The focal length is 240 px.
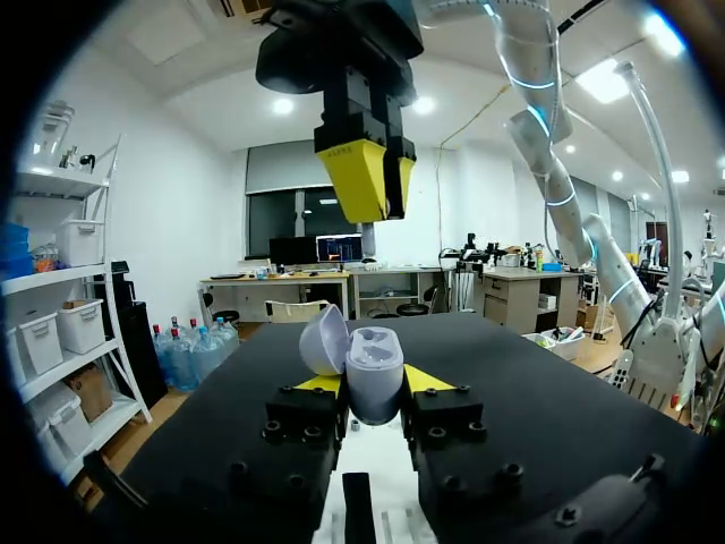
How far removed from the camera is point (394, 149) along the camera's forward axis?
11.8 cm

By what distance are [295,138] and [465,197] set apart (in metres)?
2.286

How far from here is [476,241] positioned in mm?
2670

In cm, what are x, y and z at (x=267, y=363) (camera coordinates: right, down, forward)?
(-20.8, 17.0, 41.5)

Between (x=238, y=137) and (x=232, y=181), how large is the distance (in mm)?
642

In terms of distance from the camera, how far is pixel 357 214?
0.109 m

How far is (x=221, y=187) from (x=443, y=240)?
2.919 meters

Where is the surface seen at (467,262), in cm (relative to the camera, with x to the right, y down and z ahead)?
(87.2, -13.5, 210.5)

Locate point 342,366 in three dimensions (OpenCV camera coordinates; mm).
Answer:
(-14, 41, 104)

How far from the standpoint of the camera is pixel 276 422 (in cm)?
6.7

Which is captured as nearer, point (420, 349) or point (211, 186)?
point (420, 349)

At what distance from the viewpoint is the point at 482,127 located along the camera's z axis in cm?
219.3

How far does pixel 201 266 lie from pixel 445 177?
312.8 centimetres

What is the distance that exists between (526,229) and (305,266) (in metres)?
2.906

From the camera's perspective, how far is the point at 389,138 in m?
0.118

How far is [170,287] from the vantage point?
1.610 meters

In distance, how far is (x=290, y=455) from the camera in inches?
2.12

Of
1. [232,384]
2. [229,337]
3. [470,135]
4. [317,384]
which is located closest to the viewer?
[317,384]

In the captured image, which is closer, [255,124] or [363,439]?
[363,439]

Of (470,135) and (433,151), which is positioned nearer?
(470,135)

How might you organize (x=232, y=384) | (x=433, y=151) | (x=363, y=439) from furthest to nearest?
(x=433, y=151)
(x=232, y=384)
(x=363, y=439)

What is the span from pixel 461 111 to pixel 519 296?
1.950m

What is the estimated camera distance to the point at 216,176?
2312 mm
